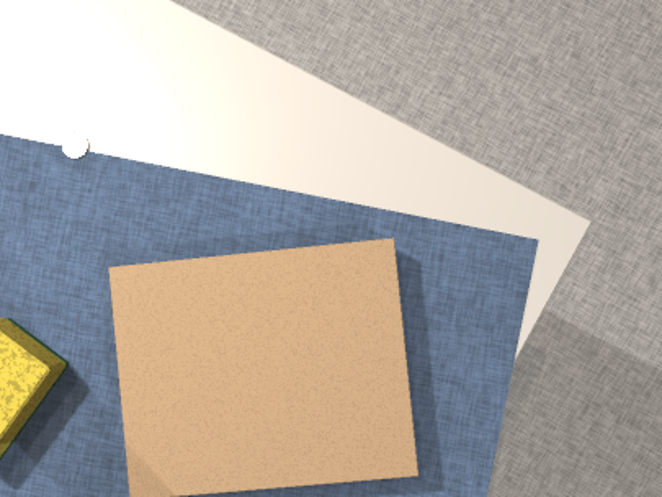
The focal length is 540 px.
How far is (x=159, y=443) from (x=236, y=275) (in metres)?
0.144

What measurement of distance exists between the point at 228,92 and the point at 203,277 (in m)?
0.164

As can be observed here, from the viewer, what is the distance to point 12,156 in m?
0.450

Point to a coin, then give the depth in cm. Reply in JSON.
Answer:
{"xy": [74, 144], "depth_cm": 45.2}

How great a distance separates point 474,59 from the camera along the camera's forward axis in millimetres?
1155

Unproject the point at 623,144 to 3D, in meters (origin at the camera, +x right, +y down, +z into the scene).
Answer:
(0.570, -0.200, 1.160)

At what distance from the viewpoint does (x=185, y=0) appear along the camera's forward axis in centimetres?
112.8

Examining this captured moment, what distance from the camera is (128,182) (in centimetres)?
45.5

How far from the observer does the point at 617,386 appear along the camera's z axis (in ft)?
3.667

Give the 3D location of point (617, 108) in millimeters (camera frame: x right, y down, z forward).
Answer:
(558, -272, 1165)

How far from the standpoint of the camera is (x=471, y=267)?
0.468 m

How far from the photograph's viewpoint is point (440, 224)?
0.469 m

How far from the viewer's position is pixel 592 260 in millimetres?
1136

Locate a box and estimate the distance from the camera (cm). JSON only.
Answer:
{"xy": [263, 370], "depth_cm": 41.2}
